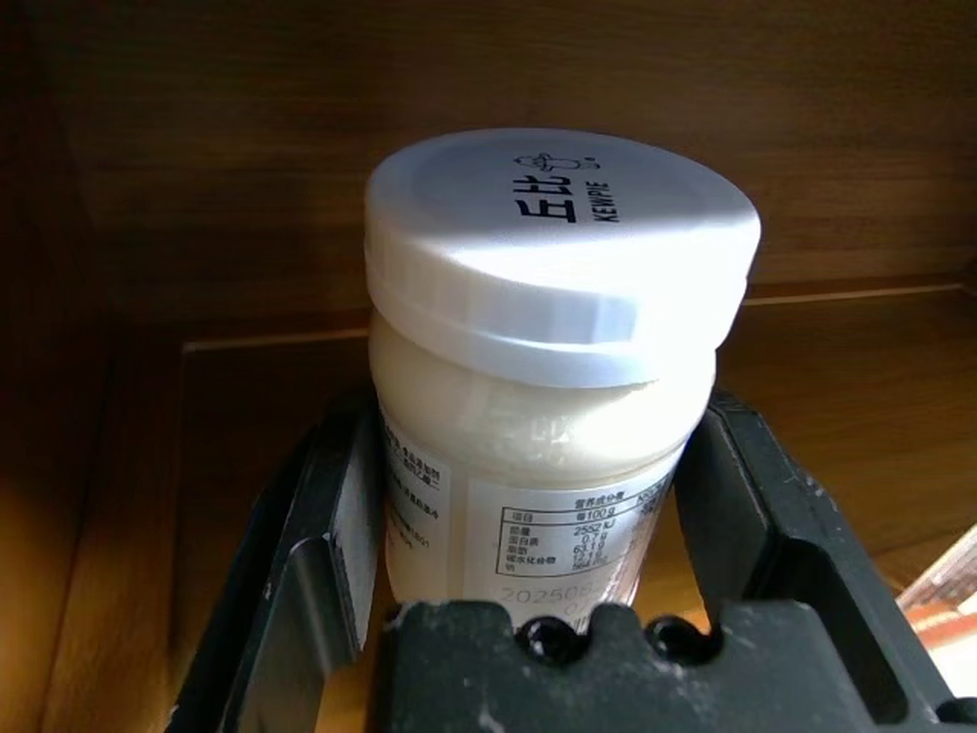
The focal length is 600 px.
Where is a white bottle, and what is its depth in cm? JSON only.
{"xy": [557, 271], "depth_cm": 6.2}
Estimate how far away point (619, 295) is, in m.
0.062
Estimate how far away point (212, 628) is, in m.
0.062
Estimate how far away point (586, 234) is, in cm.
6.8
